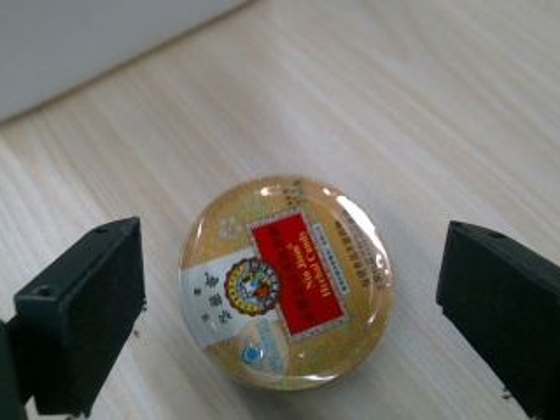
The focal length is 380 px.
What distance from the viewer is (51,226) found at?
0.467 feet

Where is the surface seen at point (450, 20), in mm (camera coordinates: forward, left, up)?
(202, -88, 98)

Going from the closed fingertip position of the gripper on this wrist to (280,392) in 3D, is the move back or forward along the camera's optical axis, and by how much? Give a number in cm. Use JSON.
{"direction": "forward", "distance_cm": 1.9}

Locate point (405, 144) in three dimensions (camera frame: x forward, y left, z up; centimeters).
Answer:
(17.3, -5.5, 2.9)

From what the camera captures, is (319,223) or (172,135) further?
(172,135)

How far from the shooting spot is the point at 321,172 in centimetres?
16.3

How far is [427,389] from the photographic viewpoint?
0.138 meters

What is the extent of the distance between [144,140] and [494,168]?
153mm

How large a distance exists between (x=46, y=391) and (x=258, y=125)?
0.129 m

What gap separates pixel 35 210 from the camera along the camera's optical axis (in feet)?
0.472

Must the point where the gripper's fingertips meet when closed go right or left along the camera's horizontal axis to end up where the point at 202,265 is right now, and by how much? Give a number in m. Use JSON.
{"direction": "left", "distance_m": 0.026}

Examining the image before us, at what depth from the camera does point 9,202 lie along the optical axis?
0.471 feet

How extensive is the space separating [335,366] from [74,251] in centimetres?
8.0

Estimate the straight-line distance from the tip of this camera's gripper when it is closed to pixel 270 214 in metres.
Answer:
0.018

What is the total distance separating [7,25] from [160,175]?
0.072 metres

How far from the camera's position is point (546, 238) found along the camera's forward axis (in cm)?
16.5

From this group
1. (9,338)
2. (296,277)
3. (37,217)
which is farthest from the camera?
(37,217)

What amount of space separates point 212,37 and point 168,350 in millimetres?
143

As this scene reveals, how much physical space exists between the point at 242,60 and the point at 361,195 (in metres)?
0.085

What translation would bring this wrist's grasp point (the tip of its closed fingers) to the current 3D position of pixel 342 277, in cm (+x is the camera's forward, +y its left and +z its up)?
(1.1, -1.9, -1.3)

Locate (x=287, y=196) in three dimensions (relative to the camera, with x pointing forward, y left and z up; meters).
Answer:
(0.131, -0.002, 0.004)

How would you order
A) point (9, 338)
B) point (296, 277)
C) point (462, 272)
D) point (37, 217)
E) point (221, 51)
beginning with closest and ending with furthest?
1. point (9, 338)
2. point (462, 272)
3. point (296, 277)
4. point (37, 217)
5. point (221, 51)

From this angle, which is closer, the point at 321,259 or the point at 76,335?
the point at 76,335

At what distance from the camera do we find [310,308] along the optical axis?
11.9cm

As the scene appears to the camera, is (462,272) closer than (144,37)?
Yes

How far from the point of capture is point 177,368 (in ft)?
0.427

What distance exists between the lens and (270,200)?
13.0cm
